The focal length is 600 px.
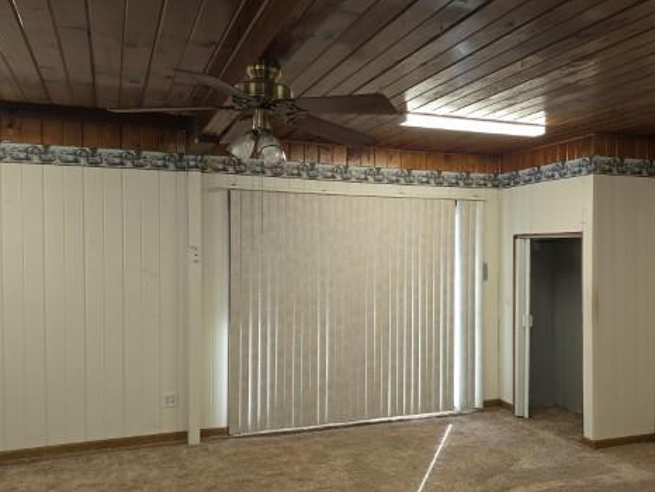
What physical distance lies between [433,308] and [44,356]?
3262 mm

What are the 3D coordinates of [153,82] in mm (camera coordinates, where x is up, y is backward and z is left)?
(947, -3575, 1003)

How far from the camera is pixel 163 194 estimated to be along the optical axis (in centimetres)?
484

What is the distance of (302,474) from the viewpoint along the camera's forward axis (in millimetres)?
4092

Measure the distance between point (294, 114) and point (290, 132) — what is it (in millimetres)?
2128

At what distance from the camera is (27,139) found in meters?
4.52

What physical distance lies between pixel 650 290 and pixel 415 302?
198 cm

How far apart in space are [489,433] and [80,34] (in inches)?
165

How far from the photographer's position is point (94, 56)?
10.4 feet

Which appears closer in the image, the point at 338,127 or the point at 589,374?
the point at 338,127

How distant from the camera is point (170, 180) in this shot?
4.87m

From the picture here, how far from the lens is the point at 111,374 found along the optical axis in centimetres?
468

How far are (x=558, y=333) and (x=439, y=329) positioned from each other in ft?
5.02

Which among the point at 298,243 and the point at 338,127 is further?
the point at 298,243

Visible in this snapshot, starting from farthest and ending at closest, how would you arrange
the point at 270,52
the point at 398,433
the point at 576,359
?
1. the point at 576,359
2. the point at 398,433
3. the point at 270,52

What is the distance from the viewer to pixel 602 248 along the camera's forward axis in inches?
186

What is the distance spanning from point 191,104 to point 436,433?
325 centimetres

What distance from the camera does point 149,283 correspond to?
4787mm

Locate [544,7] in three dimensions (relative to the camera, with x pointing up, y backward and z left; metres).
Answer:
(0.94, -2.37, -0.86)

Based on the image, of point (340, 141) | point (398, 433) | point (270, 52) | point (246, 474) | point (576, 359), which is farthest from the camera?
point (576, 359)

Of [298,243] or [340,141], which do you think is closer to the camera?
[340,141]

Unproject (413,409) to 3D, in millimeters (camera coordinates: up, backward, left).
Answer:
(-1508, -5459, -798)

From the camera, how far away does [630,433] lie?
15.6ft
